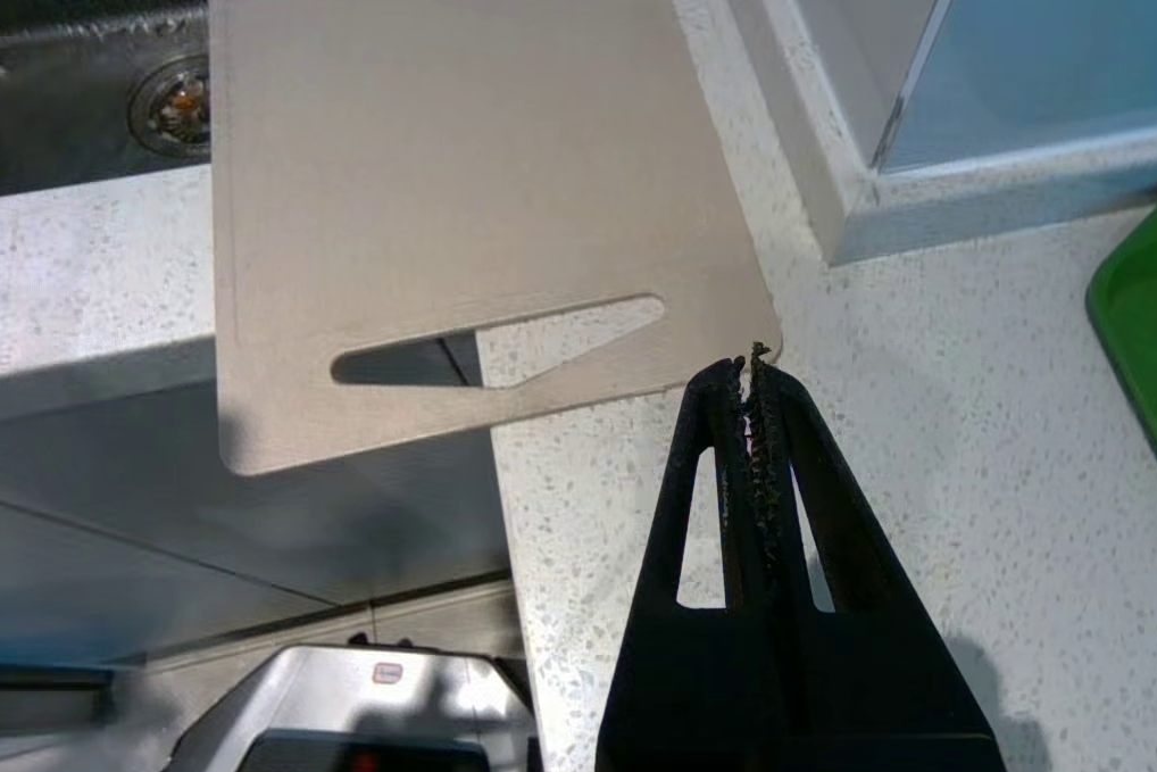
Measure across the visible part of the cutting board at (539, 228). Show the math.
Physical size ≈ 25.8 cm
Edge pixels: (215, 237), (744, 223)
Size in pixels = √((744 − 215)² + (237 − 223)²) = 529 px
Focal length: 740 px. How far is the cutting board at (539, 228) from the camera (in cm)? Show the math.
Distance = focal length × physical size ÷ size in pixels = 740 × 25.8 ÷ 529 = 36.1 cm
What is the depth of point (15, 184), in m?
0.65
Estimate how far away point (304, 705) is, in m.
0.90
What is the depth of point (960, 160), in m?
0.33
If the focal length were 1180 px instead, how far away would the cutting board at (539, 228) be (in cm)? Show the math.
Distance = focal length × physical size ÷ size in pixels = 1180 × 25.8 ÷ 529 = 57.6 cm
